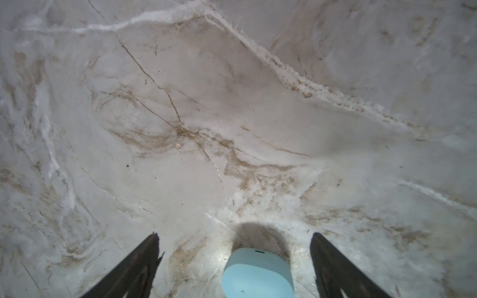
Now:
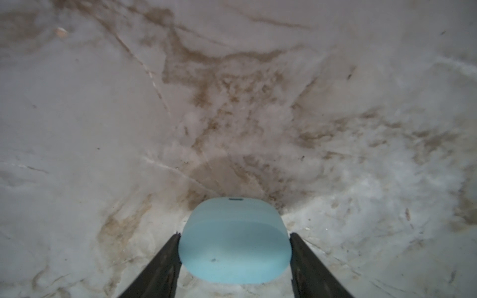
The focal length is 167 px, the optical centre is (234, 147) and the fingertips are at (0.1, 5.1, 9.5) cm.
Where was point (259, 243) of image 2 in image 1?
[273, 286]
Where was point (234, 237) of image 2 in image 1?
[257, 278]
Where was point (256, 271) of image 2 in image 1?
out of view
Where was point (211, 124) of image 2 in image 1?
[248, 200]
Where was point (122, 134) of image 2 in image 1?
[197, 199]
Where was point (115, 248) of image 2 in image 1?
[178, 269]
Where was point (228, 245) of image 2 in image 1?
[253, 283]
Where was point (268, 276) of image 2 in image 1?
out of view
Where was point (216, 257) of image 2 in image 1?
[244, 289]
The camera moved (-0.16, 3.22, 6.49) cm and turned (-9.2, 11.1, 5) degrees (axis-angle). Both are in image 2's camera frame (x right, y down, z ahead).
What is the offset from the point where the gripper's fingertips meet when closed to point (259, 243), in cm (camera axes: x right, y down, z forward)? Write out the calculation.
Same point in image 1: (273, 286)
Lens distortion: small, but non-square pixels can throw off triangulation
Depth ≈ 8.3 cm
Right of the camera ≈ 1.2 cm
Down from the camera ≈ 4.4 cm
From the fingertips = (right, down, depth) - fingertips = (1.2, 4.4, 8.3) - (0.1, 5.1, 9.5) = (1.1, -0.7, -1.2) cm
Between the fingers? maybe
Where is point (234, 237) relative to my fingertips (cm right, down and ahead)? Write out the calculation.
Same point in image 1: (257, 278)
Lens distortion: small
Without the rotation = (257, 278) rotated by (9.2, -11.1, -5) degrees = (233, 237)
Disparity in x = 233 - 234 = -1 px, too small to triangulate
Depth ≈ 8.2 cm
Right of the camera ≈ 0.0 cm
Down from the camera ≈ 4.1 cm
From the fingertips = (right, down, depth) - fingertips = (0.0, 4.1, 8.2) - (0.1, 5.1, 9.5) = (-0.1, -1.0, -1.3) cm
Between the fingers? maybe
